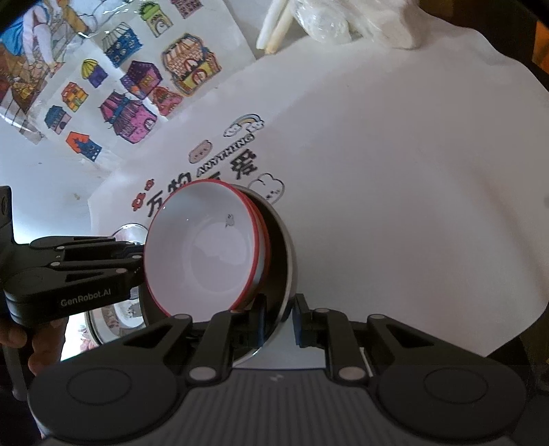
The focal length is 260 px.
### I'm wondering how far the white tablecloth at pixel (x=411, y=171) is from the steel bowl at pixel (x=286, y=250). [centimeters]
about 15.2 centimetres

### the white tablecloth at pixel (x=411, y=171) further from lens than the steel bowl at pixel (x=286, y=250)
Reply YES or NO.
YES

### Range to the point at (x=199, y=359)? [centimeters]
about 6.0 centimetres

